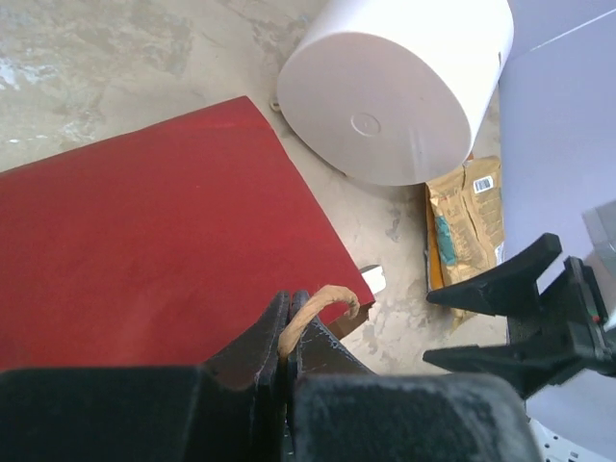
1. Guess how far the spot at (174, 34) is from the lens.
Roughly 0.452 m
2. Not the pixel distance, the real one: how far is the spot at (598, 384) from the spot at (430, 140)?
Roughly 0.646 m
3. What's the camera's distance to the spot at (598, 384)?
Roughly 0.710 m
